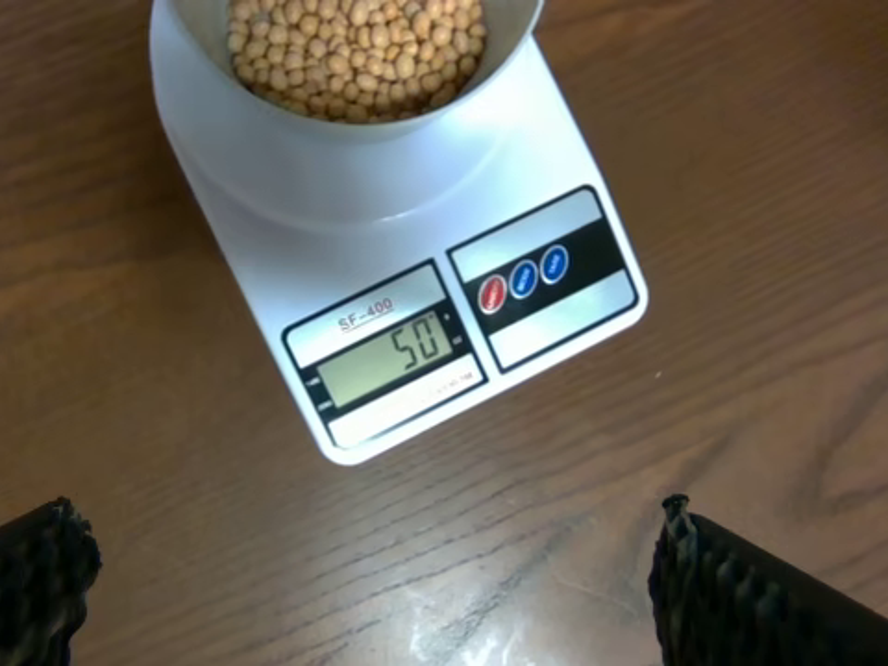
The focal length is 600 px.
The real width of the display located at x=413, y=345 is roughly 19 mm.
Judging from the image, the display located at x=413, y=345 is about 52 mm long.
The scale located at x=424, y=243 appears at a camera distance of 239 mm.
